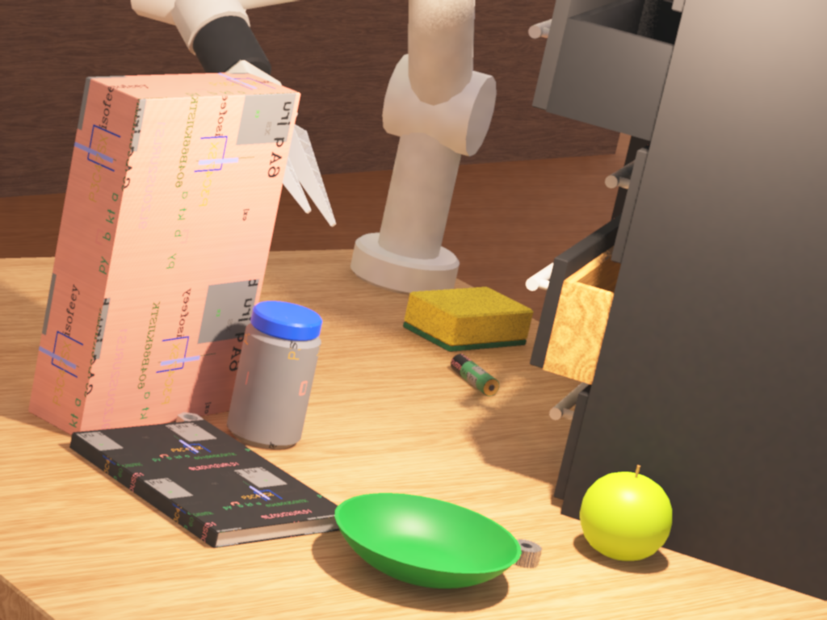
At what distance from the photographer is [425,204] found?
2550mm

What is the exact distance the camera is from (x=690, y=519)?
6.553 ft

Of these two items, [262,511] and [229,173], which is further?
[229,173]

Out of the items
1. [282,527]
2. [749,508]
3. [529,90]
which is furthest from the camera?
[529,90]

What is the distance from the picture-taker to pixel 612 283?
215.5 cm

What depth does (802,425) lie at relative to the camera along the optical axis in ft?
6.395

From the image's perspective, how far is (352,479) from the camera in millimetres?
2011

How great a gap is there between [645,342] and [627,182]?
15.0 cm

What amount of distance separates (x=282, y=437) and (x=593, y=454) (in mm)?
260

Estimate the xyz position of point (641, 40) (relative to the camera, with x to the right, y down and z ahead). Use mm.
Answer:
(182, -215, 1941)

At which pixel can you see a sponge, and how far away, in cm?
[468,319], 239.9 cm

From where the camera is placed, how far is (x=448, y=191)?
2561mm

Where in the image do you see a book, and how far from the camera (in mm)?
(207,482), 1902 mm

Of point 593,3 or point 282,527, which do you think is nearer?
point 282,527

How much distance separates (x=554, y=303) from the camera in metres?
2.010

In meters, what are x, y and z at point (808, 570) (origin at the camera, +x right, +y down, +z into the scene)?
(0.321, 0.212, 1.973)

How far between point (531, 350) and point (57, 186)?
3607mm

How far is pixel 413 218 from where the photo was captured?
2554 mm

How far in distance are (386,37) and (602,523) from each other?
4.817m
